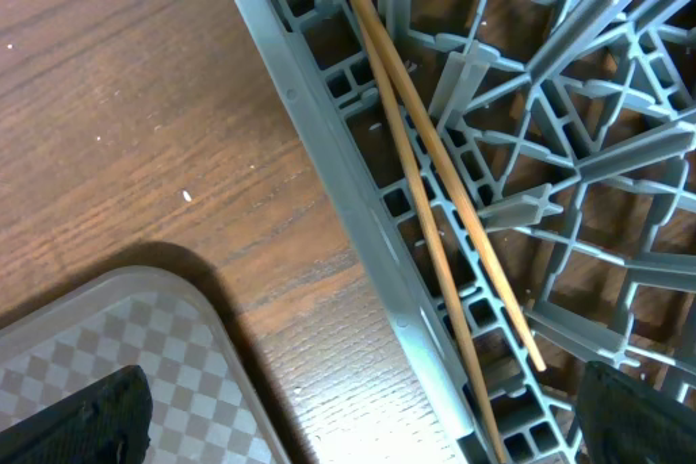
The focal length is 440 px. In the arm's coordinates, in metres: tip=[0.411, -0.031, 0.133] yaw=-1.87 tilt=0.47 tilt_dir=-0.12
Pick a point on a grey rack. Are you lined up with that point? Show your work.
Grey rack: pixel (578, 336)
Going straight down, the gripper lands at: (378, 316)
Gap right in the picture ≈ 0.076 m
Gap up in the picture ≈ 0.004 m
Picture right, in the arm's axes = (cos(yaw), sin(yaw)) = (cos(-1.87), sin(-1.87)) = (-0.295, -0.956)
Picture up, in the arm's axes = (-sin(yaw), cos(yaw)) = (0.956, -0.295)
Move = gap right × picture right + gap up × picture up = 0.076 × (-0.295, -0.956) + 0.004 × (0.956, -0.295) = (-0.019, -0.074) m
New position = tip + move = (0.411, -0.031) + (-0.019, -0.074) = (0.392, -0.105) m
Distance to move = √((-0.019)² + (-0.074)²) = 0.076 m
Lined up (within 0.02 m)? 0.076 ≥ 0.02, so no
